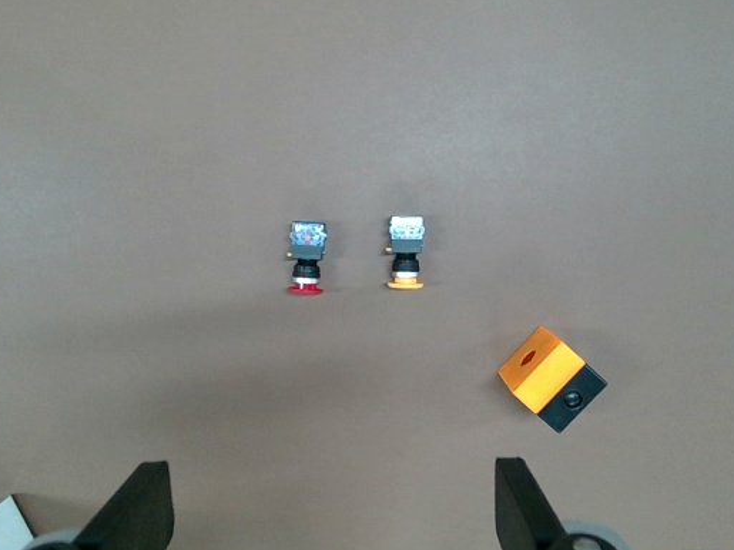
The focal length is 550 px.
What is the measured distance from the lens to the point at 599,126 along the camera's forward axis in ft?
1.912

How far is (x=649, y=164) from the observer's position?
0.587m

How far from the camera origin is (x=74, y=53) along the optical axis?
58.4 centimetres

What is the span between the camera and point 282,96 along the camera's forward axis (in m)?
0.585

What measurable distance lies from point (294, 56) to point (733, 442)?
25.82 inches

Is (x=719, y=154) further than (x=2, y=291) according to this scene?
No

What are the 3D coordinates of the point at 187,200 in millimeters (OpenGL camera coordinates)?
(-196, 82, -603)

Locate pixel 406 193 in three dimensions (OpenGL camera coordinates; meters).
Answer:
(0.043, 0.089, -0.597)

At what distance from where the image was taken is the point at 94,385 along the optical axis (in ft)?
2.080

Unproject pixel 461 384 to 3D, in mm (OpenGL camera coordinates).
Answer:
(107, -123, -626)

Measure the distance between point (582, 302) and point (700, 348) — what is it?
0.477 ft

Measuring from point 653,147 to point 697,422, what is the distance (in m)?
0.317

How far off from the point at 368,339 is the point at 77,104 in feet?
1.336

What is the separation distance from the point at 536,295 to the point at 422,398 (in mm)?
172

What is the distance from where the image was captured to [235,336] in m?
0.623

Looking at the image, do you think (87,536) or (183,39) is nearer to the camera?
(87,536)

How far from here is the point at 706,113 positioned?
0.578m

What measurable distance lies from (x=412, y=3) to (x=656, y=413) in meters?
0.528

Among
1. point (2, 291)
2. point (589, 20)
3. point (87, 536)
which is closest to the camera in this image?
point (87, 536)

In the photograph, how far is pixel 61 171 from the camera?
602 millimetres

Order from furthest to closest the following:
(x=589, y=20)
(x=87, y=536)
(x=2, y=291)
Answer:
1. (x=2, y=291)
2. (x=589, y=20)
3. (x=87, y=536)

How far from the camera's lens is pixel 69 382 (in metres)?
0.634

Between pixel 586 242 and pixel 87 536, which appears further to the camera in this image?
pixel 586 242
